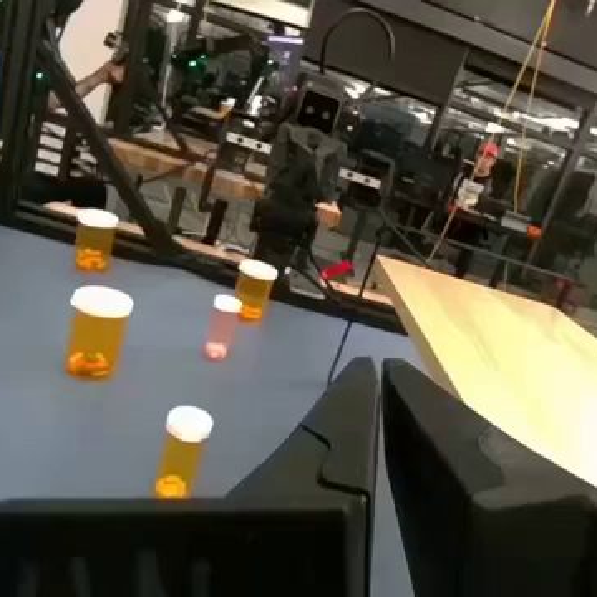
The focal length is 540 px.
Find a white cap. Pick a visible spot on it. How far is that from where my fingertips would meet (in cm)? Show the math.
Where the fingertips would meet: pixel (391, 390), depth ≈ 10.9 cm
White cap: pixel (100, 300), depth ≈ 45.8 cm
Forward = object depth − fingertip depth = 45.8 − 10.9 = 34.9 cm
Right of the fingertips ≈ -21.3 cm
Down from the fingertips ≈ -1.6 cm
Straight-line distance = √(forward² + right² + down²) = √(34.9² + (-21.3)² + (-1.6)²) = 40.9 cm
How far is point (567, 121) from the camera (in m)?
3.742
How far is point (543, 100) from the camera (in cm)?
369.2
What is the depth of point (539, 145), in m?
3.761
